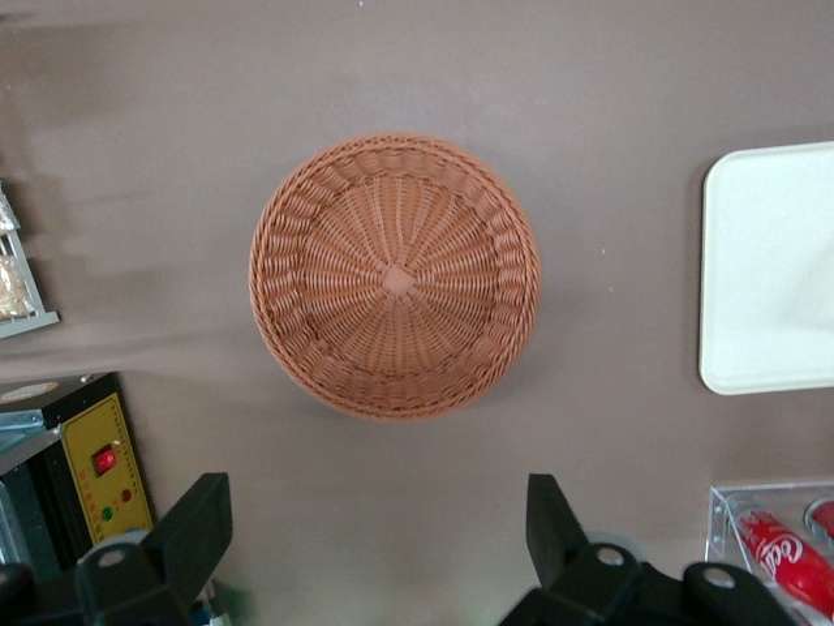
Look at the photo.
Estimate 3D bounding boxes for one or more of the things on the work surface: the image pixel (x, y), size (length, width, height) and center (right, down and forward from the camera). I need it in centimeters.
1. round wicker basket: [394, 275], [28.2, 28.1, 5.8], [-2.3, -3.4, 53.6] cm

